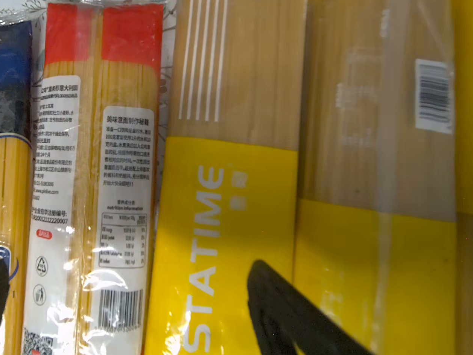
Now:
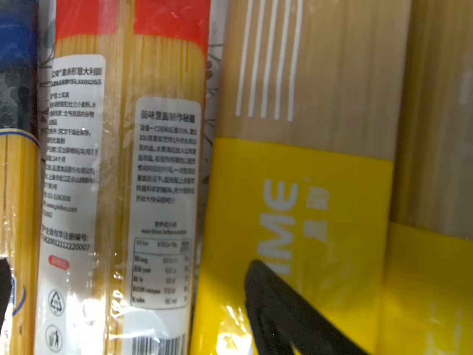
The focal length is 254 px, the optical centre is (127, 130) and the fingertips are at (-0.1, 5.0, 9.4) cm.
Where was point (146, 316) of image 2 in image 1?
[111, 275]
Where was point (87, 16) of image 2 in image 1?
[67, 47]
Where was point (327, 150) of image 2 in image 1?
[245, 143]
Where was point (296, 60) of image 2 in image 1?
[221, 77]
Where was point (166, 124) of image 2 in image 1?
[126, 126]
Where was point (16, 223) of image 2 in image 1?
[12, 206]
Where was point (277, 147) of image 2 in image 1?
[208, 142]
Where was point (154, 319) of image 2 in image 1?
[117, 277]
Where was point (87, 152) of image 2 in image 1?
[66, 148]
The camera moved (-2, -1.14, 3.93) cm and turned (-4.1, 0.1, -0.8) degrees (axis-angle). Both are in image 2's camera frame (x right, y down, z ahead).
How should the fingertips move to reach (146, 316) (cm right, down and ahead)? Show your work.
In image 1: (111, 275)
Lens distortion: small
Without the rotation = (111, 275) rotated by (4.1, -0.1, 0.8) degrees = (109, 252)
Disparity in y = 252 − 316 = -64 px
Pixels from centre = 252 − 130 = 122 px
Depth = (focal length × move down − pixels from centre × move ahead) ÷ disparity = (254 × (-1.14) − 122 × 3.93) ÷ (-64) = (-289.56 − 479.46) ÷ (-64) = -769.02 ÷ (-64) = 12.0 cm
Right of the camera ≈ 0.9 cm
Down from the camera ≈ 8.3 cm
From the fingertips = (right, down, depth) − fingertips = (0.9, 8.3, 12.0) − (-0.1, 5.0, 9.4) = (1.0, 3.3, 2.6) cm
Between the fingers? no
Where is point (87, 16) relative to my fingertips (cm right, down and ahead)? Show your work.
In image 1: (67, 47)
Lens distortion: small
Without the rotation = (67, 47) rotated by (4.1, -0.1, 0.8) degrees = (66, 25)
Disparity in x = 66 − 87 = -21 px
Pixels from centre = 66 − 127 = -61 px
Depth = (focal length × move right − pixels from centre × move ahead) ÷ disparity = (254 × (-2) − (-61) × 3.93) ÷ (-21) = (-508 − (-239.73)) ÷ (-21) = -268.27 ÷ (-21) = 12.8 cm
Right of the camera ≈ -2.0 cm
Down from the camera ≈ -5.4 cm
From the fingertips = (right, down, depth) − fingertips = (-2.0, -5.4, 12.8) − (-0.1, 5.0, 9.4) = (-1.9, -10.4, 3.4) cm
Between the fingers? no
